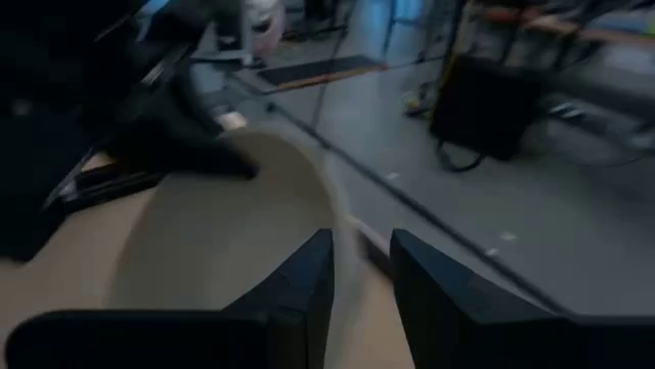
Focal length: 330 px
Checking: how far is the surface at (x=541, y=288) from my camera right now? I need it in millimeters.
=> 1387 mm or so.
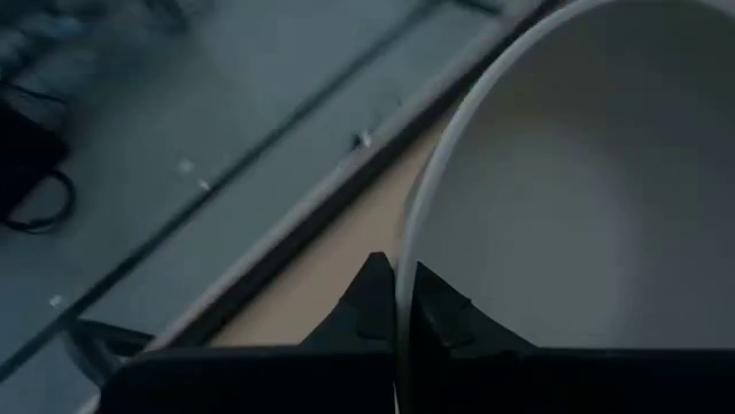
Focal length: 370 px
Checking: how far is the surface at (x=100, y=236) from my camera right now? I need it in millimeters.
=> 1483 mm or so.
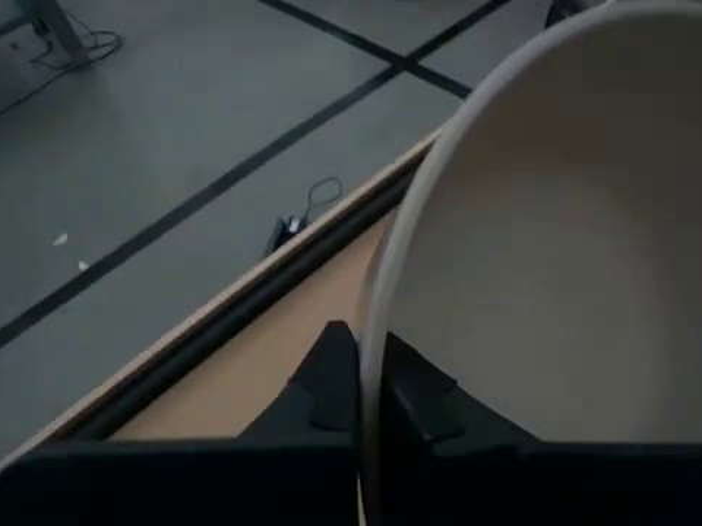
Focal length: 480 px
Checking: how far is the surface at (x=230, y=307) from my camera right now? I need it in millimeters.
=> 366 mm or so.
